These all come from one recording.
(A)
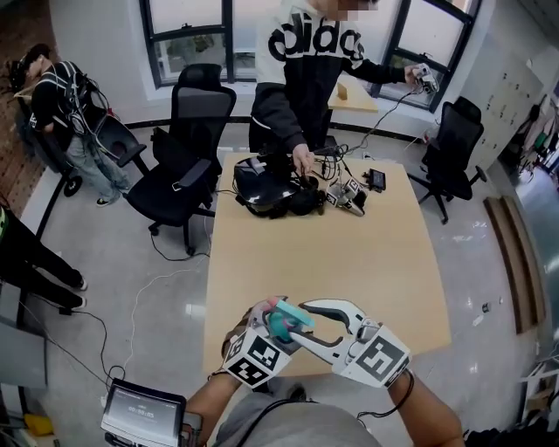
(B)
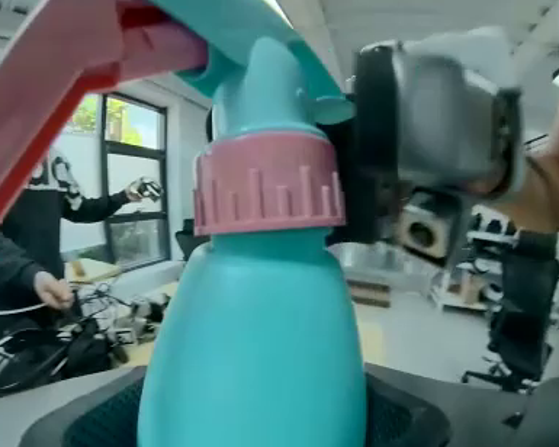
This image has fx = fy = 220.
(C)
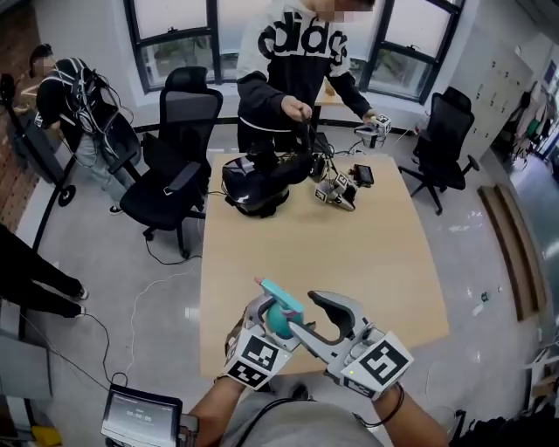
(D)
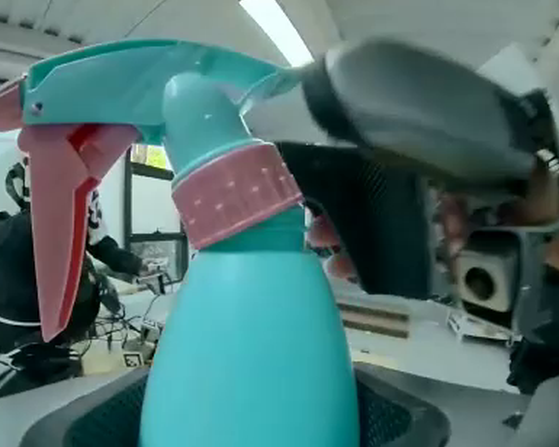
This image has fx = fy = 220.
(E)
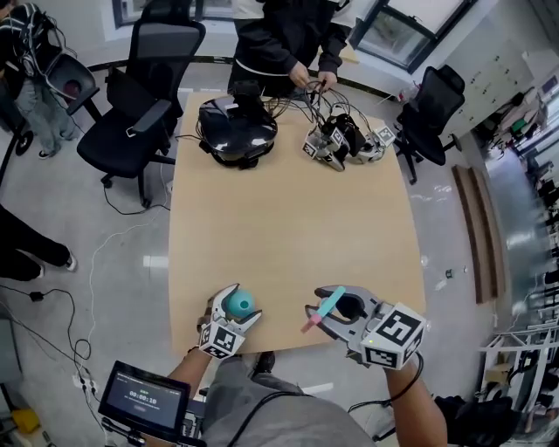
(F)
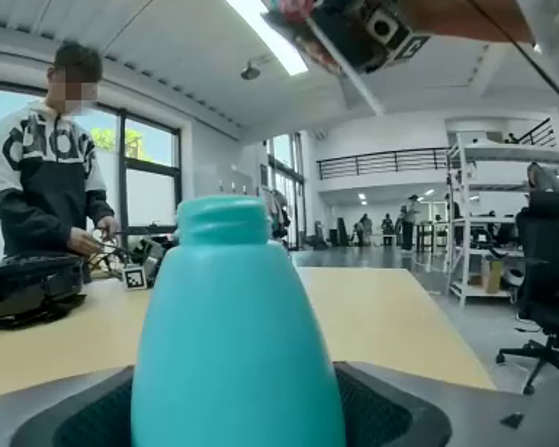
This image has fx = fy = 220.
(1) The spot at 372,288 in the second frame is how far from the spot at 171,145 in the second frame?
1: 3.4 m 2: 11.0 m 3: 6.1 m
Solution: 1
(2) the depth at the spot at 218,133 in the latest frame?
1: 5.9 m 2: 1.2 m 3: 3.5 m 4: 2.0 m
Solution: 3
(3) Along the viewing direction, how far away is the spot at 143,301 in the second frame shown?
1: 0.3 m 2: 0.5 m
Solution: 2
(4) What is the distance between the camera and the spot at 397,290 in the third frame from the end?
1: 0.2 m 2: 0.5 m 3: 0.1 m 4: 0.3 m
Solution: 3
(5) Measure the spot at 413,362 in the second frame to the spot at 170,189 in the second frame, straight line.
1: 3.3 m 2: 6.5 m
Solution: 1
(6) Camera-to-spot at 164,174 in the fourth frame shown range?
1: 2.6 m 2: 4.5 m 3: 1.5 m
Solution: 1
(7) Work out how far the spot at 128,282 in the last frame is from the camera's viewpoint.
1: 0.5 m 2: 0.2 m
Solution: 1
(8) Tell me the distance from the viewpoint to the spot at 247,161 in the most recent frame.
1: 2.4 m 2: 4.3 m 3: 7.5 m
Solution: 2
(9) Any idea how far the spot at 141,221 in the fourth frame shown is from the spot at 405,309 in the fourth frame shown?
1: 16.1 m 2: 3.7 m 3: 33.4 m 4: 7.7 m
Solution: 2
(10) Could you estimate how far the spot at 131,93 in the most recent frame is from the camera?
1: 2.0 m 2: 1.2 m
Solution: 1
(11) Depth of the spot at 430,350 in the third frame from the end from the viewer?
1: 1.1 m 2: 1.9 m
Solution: 2
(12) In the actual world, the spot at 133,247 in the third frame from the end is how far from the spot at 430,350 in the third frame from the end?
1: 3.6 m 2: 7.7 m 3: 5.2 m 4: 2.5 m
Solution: 1
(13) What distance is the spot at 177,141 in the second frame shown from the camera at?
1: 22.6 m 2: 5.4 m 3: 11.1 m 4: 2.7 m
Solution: 4
